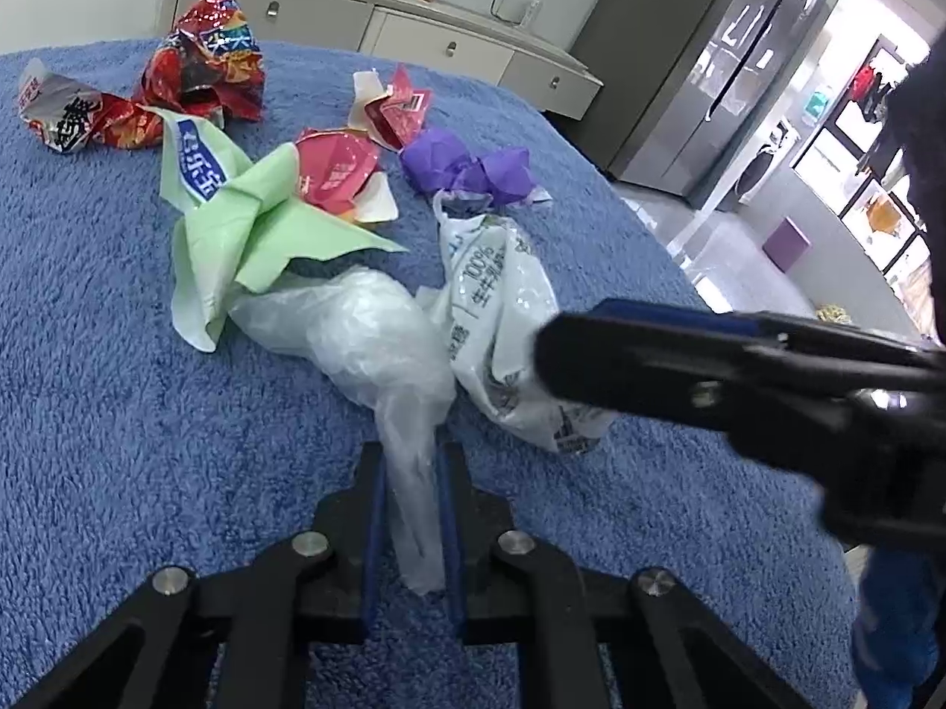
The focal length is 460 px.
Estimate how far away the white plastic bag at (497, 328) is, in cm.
13.1
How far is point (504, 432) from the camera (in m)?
0.156
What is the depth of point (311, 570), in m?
0.069
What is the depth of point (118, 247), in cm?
14.4
